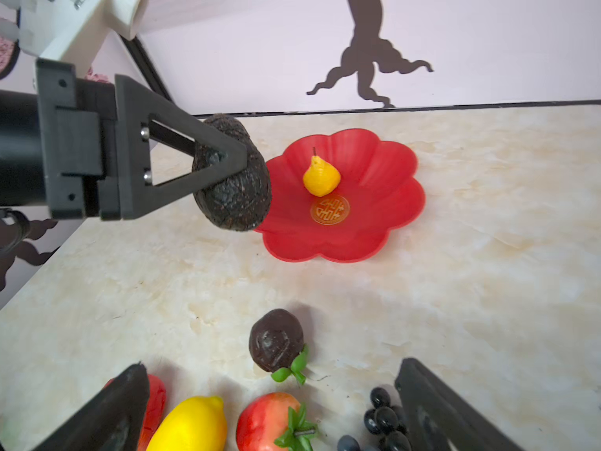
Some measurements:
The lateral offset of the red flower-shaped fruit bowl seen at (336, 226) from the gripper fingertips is 9.2 cm to the right.
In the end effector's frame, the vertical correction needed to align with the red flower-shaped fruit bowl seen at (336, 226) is 9.0 cm down.
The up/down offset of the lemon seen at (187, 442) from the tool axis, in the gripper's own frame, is 17.7 cm down.
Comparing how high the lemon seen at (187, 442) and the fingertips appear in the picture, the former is lower.
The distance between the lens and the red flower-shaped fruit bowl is 39.8 cm.
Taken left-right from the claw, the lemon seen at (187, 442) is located 7.7 cm to the left.
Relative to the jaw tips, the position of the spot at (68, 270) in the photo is higher.
